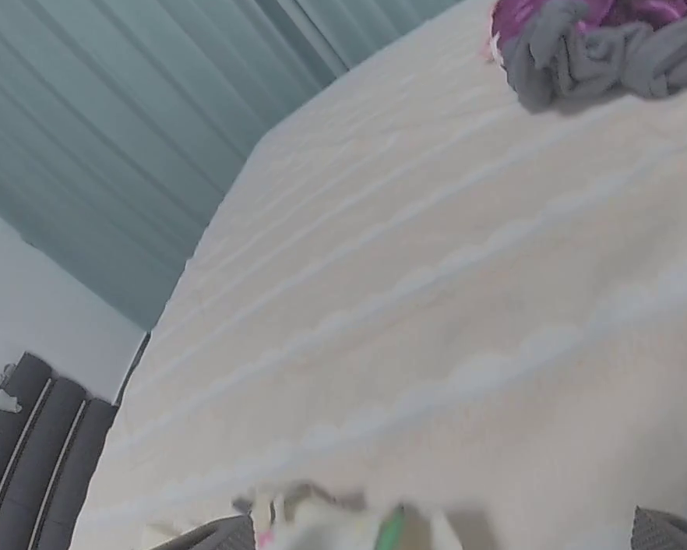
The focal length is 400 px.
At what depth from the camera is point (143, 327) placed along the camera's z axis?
214.3 centimetres

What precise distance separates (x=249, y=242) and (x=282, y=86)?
113.0cm

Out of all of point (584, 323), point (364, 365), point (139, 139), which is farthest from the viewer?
point (139, 139)

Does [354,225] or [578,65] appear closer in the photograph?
[578,65]

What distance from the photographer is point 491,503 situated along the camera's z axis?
107mm

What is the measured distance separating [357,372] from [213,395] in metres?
0.15

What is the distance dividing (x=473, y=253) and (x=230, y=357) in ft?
0.68

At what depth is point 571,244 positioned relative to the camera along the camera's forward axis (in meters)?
0.16

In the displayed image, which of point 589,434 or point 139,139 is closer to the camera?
point 589,434

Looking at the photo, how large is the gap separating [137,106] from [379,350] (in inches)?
65.57

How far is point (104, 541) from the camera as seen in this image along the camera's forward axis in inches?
10.92

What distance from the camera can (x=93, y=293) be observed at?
1981 millimetres

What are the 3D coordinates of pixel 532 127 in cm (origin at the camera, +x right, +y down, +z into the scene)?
(12.3, -10.3, 24.6)

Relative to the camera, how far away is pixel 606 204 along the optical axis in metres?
0.16

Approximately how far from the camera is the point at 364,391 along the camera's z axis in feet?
0.60

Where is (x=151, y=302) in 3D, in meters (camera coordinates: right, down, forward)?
(-1.010, 0.126, 2.077)

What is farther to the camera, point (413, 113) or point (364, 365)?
point (413, 113)

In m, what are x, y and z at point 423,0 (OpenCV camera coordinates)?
(0.223, -0.915, 1.197)

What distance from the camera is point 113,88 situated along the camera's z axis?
1.42 m

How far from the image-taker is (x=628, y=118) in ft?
0.61

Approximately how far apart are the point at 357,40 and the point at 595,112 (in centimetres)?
127.3

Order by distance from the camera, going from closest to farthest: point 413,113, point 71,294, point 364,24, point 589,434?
point 589,434, point 413,113, point 364,24, point 71,294

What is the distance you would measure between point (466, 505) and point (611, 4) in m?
0.29
